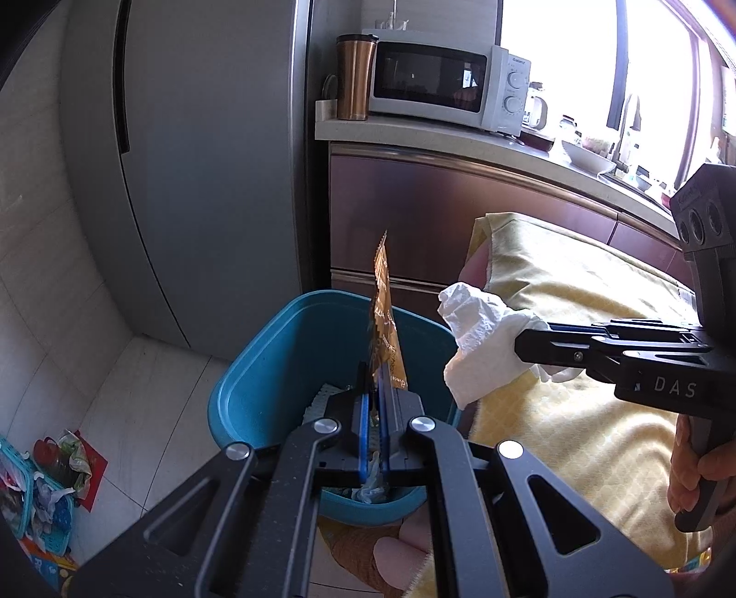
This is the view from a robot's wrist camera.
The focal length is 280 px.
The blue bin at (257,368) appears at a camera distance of 25 centimetres.
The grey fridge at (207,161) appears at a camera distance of 46 centimetres.
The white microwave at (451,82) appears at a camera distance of 53 centimetres.
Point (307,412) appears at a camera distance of 34 centimetres.
